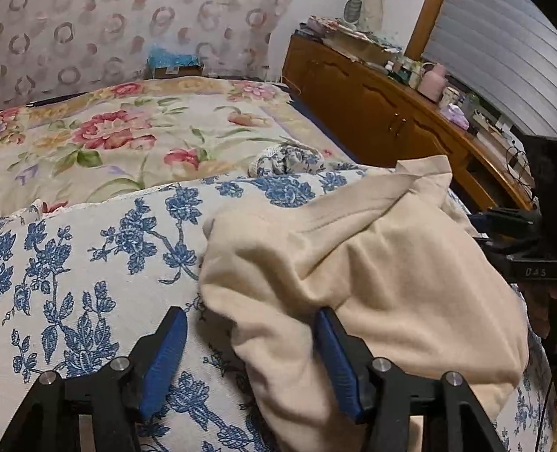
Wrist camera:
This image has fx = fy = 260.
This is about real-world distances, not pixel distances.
Between the point at [359, 142] and the point at [194, 329], what's the distance? Approx. 1.576 m
What's the z-distance of the point at [194, 329] from the camera? Approx. 0.115 m
What's the camera's distance to the point at [359, 142]? Approx. 1.491 m
How much distance separates the camera from the point at [320, 373]? Approx. 0.096 m
So how far away from us is the point at [179, 338] in this picture? Approx. 0.097 m
Is the point at [145, 257] nearer to the point the photo was taken from than the point at [246, 75]? Answer yes or no. Yes
